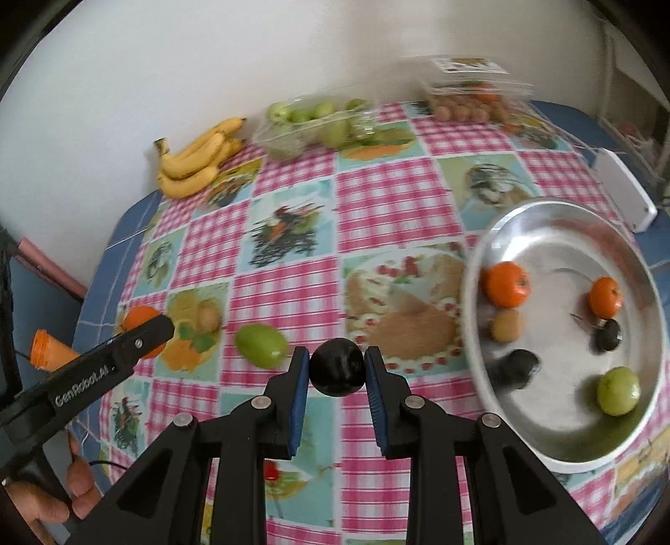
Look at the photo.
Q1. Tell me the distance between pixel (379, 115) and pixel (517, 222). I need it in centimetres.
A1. It comes to 30.8 cm.

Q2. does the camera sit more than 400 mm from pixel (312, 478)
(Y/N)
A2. N

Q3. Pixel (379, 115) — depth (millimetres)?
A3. 358 mm or so.

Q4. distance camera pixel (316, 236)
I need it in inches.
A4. Around 10.5 in.

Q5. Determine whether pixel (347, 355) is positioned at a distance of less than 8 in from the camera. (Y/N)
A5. Y

